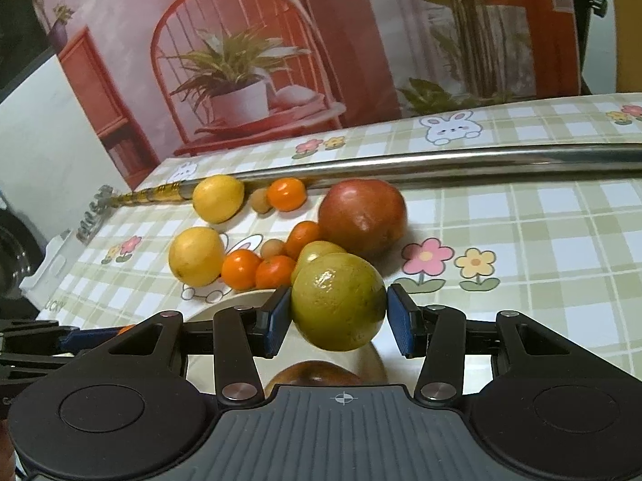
the on-screen vertical direction for getting the round yellow-green fruit at x=338, y=301 to the large red-brown round fruit at x=362, y=216 is up
the on-screen vertical direction for getting the large red-brown round fruit at x=362, y=216 to the brown apple is down
The depth of the large red-brown round fruit at x=362, y=216 relative to the brown apple, from the camera's perspective: farther.
toward the large red-brown round fruit at x=362, y=216, the camera-relative depth direction for the round yellow-green fruit at x=338, y=301: farther
